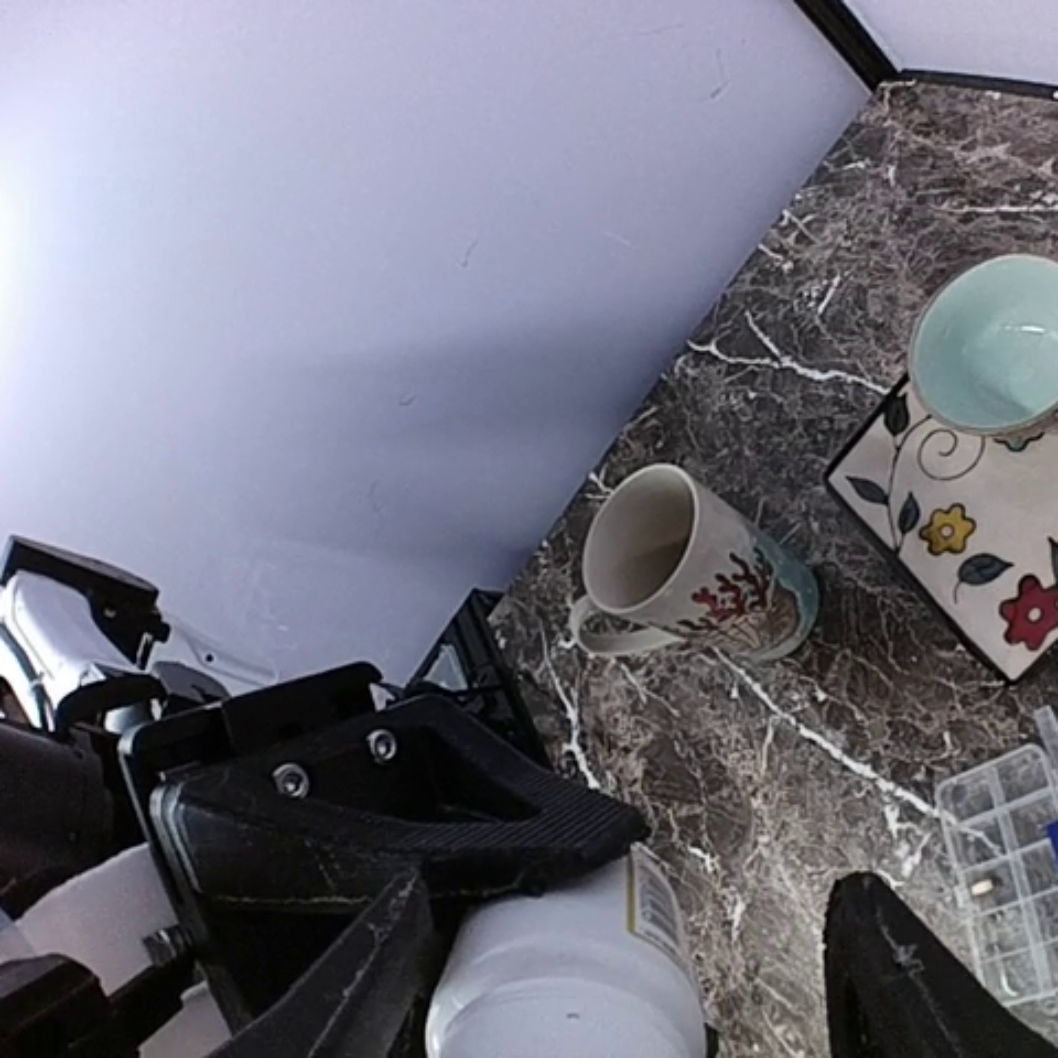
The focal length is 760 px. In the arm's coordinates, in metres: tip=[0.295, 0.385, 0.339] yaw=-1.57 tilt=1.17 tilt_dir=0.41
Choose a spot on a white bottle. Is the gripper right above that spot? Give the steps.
White bottle: pixel (578, 970)
Going straight down, the gripper lands at: (637, 914)
Gap right in the image: about 0.004 m
Gap up in the image: about -0.008 m
Image right, in the arm's axes = (cos(yaw), sin(yaw)) = (cos(-1.57), sin(-1.57)) = (0.001, -1.000)
Image up, in the arm's axes = (-sin(yaw), cos(yaw)) = (1.000, 0.001)
Move = gap right * image right + gap up * image up = 0.004 * (0.001, -1.000) + (-0.008) * (1.000, 0.001) = (-0.008, -0.004) m
Target = tip + move = (0.295, 0.385) + (-0.008, -0.004) = (0.287, 0.381) m
Distance to move = sqrt((-0.008)^2 + (-0.004)^2) = 0.009 m
Lined up (within 0.02 m)? 0.009 < 0.02, so yes
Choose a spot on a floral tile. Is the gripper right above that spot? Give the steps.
Floral tile: pixel (1015, 534)
Going straight down, the gripper lands at: (637, 914)
Gap right in the image: about -0.001 m
Gap up in the image: about 0.203 m
Image right, in the arm's axes = (cos(yaw), sin(yaw)) = (cos(-1.57), sin(-1.57)) = (0.001, -1.000)
Image up, in the arm's axes = (-sin(yaw), cos(yaw)) = (1.000, 0.001)
Move = gap right * image right + gap up * image up = -0.001 * (0.001, -1.000) + 0.203 * (1.000, 0.001) = (0.203, 0.001) m
Target = tip + move = (0.295, 0.385) + (0.203, 0.001) = (0.498, 0.386) m
Distance to move = sqrt(0.203^2 + 0.001^2) = 0.203 m
Lined up (within 0.02 m)? 0.203 >= 0.02, so no
